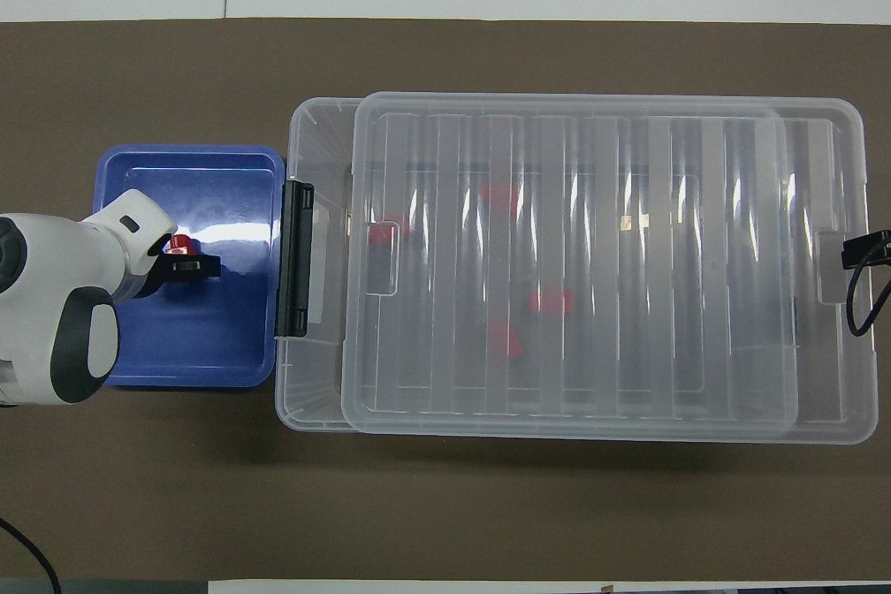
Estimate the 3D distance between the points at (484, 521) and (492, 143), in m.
0.498
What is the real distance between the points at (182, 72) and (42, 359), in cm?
51.9
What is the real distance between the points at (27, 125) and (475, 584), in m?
0.915
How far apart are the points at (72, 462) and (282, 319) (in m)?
0.413
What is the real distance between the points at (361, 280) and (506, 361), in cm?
18.6
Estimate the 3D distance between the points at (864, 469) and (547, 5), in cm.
79.6
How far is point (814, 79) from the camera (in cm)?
88.7
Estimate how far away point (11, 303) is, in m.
0.505
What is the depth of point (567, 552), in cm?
81.4
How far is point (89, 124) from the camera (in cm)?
88.4
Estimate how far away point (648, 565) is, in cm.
81.3
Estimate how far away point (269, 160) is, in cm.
85.0
